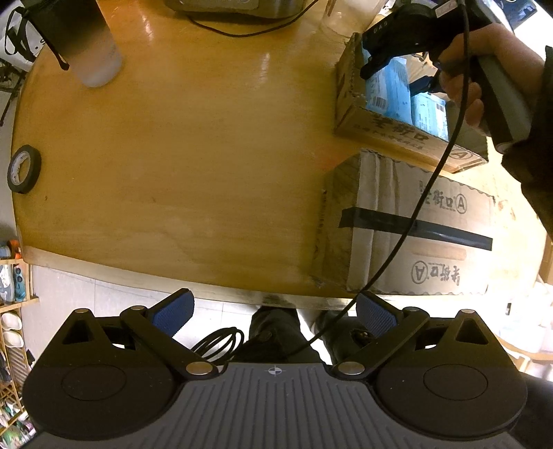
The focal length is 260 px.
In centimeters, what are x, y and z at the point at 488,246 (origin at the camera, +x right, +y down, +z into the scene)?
(25.7, 0.8, 22.8)

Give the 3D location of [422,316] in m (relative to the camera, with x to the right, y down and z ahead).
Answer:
(0.056, 0.029, 0.082)

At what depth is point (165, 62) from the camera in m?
0.257

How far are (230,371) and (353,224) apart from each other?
16.6 centimetres

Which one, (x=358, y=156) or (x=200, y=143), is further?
(x=200, y=143)

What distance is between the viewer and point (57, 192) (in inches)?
9.38

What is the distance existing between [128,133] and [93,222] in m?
0.114

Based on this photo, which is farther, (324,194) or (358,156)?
(324,194)

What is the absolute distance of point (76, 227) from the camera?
242 mm

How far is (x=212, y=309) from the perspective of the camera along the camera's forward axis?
0.879 meters

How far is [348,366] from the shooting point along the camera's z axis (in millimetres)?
61

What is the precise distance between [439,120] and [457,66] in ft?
0.562

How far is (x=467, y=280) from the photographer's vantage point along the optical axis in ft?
0.724

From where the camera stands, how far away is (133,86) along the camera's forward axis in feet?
0.827

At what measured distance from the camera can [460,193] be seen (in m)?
0.221

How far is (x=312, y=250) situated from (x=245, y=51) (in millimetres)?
272

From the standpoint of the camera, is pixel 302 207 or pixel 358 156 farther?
pixel 302 207

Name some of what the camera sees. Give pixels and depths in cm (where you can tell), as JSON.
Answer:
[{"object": "black tape roll", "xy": [24, 169]}, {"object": "frosted cup", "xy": [93, 59], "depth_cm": 19.5}]
